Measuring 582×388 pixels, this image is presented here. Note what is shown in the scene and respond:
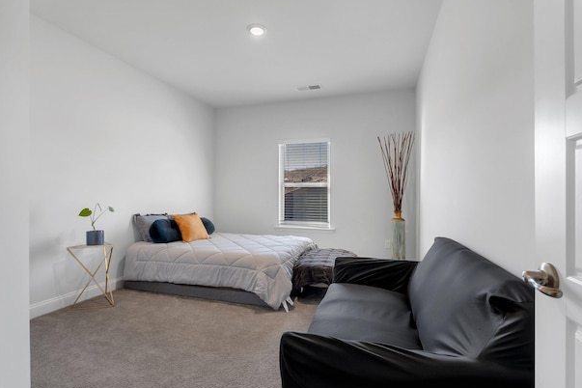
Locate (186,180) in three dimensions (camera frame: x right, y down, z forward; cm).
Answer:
(-159, -21, 458)

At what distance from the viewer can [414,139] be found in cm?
426

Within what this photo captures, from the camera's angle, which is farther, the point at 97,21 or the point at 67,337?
the point at 97,21

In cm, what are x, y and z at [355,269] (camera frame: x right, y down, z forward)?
(50, 58, 229)

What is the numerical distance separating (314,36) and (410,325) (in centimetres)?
265

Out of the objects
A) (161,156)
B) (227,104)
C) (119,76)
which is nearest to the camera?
(119,76)

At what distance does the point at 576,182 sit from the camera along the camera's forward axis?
60cm

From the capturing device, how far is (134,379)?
172 cm

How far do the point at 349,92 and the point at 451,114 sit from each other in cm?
254

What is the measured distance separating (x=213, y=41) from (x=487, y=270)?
3045 millimetres

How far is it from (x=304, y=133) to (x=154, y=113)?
7.16ft

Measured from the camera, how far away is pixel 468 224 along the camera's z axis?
171 cm

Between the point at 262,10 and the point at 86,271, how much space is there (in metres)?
3.04

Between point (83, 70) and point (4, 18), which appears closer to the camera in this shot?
point (4, 18)

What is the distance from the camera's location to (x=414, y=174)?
4260 mm

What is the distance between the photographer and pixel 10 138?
1143mm

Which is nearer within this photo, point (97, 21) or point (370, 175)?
point (97, 21)

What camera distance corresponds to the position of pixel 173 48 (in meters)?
3.20

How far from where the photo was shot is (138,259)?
133 inches

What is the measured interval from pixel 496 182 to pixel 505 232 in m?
0.23

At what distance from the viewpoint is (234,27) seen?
2789 millimetres

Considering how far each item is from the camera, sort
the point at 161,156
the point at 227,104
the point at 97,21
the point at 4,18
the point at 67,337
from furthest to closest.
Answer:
the point at 227,104 > the point at 161,156 > the point at 97,21 > the point at 67,337 > the point at 4,18

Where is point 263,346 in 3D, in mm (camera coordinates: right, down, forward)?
(-199, 1088, 2116)
